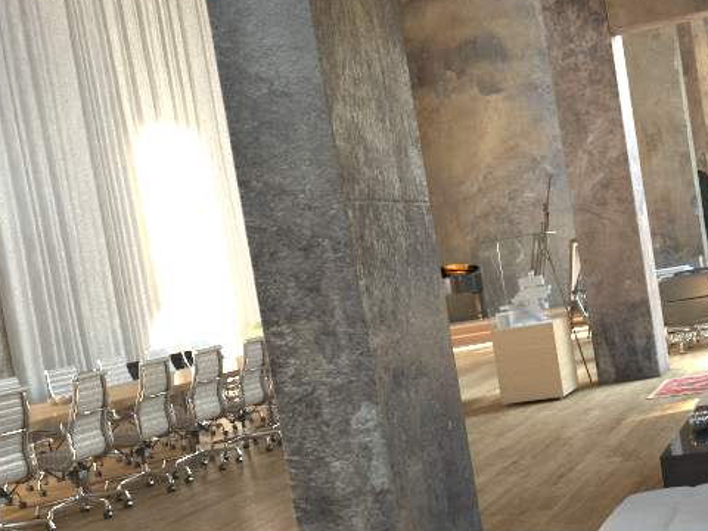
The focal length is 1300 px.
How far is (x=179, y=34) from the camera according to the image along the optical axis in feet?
75.1

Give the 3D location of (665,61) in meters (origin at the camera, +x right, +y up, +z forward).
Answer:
(4.56, 2.97, 18.99)

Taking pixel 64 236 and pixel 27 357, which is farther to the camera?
pixel 64 236

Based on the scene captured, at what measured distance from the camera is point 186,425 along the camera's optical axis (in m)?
10.7

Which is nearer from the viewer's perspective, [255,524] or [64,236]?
[255,524]

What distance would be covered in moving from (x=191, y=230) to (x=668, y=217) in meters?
7.95

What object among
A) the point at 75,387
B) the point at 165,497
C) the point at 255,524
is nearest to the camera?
the point at 255,524

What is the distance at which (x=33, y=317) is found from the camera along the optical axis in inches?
688

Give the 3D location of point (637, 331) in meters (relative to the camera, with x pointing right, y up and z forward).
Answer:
(2.74, -0.63, 12.37)

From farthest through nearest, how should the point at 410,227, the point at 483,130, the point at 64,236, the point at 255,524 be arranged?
the point at 483,130
the point at 64,236
the point at 255,524
the point at 410,227

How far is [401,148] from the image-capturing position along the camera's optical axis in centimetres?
594

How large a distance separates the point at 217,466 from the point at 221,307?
11614 millimetres

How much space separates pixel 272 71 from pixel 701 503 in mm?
2371

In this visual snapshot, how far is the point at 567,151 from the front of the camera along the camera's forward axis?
1257cm

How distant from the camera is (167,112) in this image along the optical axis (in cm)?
2201

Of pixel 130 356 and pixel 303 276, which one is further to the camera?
pixel 130 356

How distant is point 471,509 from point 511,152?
68.5 feet

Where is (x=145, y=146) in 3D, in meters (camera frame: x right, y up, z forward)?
(-3.28, 1.85, 21.12)

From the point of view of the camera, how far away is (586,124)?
12489 millimetres

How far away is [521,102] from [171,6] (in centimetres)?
749

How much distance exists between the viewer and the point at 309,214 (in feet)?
17.1

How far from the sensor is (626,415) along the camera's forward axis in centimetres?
988

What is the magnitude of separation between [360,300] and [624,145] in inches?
305
